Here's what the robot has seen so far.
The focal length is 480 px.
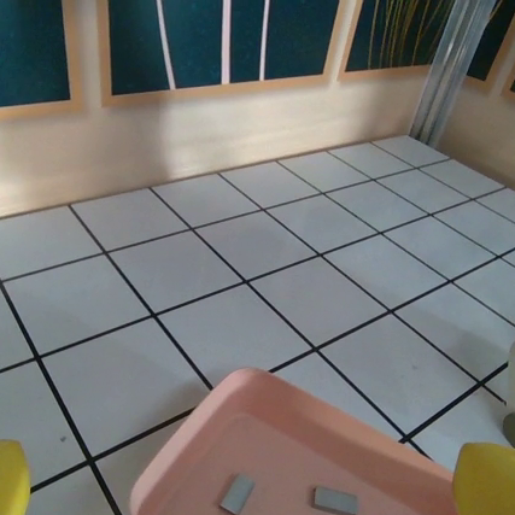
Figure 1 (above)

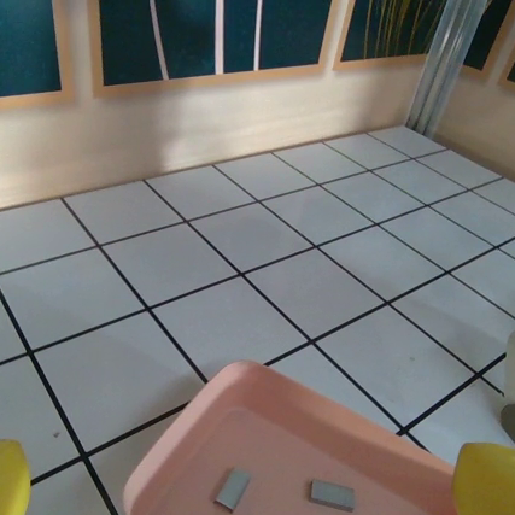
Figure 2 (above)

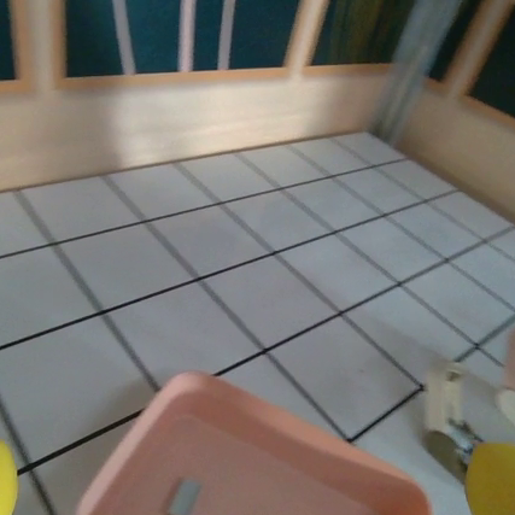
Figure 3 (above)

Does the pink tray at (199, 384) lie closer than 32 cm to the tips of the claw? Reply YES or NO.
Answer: YES.
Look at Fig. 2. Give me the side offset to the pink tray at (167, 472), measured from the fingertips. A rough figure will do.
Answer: 4 cm to the left.
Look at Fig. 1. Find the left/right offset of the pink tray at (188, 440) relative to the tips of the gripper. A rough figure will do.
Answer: 3 cm to the left.
